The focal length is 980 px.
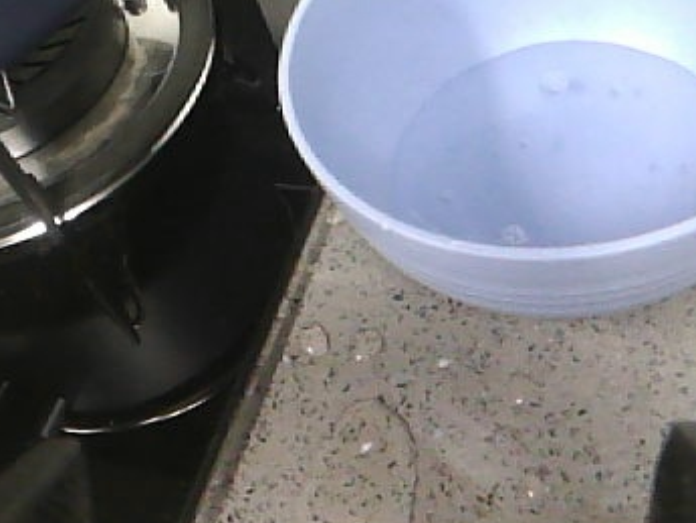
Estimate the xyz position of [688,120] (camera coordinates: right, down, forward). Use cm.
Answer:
(10.4, -4.3, 29.8)

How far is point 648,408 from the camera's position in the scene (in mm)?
266

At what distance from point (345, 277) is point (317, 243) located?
1.8 centimetres

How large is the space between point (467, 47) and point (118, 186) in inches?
5.14

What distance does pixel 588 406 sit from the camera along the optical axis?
0.887 ft

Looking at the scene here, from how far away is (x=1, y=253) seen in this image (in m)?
0.343

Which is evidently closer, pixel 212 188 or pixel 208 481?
pixel 208 481

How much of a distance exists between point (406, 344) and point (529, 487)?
57 mm

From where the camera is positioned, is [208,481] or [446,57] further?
[446,57]

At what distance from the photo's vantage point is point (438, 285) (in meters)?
0.247

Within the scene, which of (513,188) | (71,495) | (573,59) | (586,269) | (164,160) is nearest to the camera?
(71,495)

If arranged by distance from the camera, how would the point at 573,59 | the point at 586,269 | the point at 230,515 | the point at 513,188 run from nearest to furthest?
the point at 586,269 < the point at 230,515 < the point at 513,188 < the point at 573,59

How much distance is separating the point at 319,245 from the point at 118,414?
8.2 cm

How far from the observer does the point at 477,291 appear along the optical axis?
239mm

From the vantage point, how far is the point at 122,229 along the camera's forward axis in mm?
342

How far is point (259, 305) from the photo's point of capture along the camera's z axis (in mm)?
312

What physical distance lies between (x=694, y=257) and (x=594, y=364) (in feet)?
0.211

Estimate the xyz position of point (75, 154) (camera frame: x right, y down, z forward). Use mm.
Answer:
(-96, -38, 353)

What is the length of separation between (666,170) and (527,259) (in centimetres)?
10.2

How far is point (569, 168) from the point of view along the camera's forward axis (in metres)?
0.310

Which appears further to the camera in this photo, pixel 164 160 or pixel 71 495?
pixel 164 160

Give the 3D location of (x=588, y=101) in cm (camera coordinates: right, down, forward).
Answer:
(7.9, -5.2, 32.1)

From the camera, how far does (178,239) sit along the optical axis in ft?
1.099
